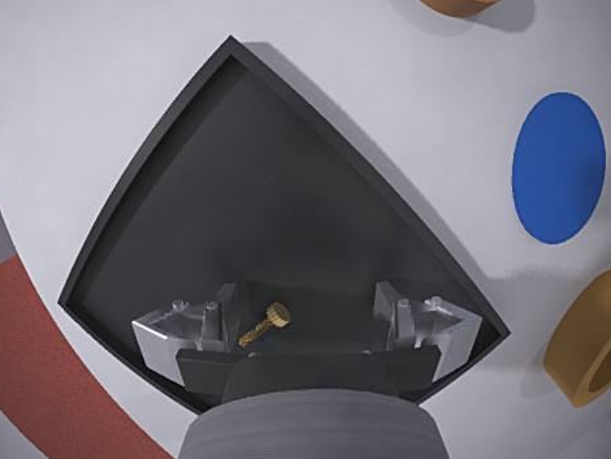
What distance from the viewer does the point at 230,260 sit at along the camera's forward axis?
0.459 ft

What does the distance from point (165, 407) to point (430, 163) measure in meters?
0.25

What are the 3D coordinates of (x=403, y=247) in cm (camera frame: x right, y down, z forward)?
(4.7, 0.9, 13.8)

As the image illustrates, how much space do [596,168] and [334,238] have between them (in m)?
0.18

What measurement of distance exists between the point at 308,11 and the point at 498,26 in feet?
0.32

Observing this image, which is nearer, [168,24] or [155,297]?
[168,24]

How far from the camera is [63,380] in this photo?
1.30 meters

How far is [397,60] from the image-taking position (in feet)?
0.37

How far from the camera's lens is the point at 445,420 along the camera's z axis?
196 millimetres

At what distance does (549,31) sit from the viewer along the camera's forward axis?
100 millimetres

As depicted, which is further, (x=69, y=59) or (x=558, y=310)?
(x=558, y=310)

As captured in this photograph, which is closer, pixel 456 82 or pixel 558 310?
pixel 456 82

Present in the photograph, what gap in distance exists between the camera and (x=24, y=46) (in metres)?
0.10

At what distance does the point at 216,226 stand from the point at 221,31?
0.295 feet

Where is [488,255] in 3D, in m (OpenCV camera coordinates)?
(0.101, 0.016, 0.143)

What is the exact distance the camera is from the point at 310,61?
0.368 feet

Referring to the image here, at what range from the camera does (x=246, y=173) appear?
12.6 centimetres

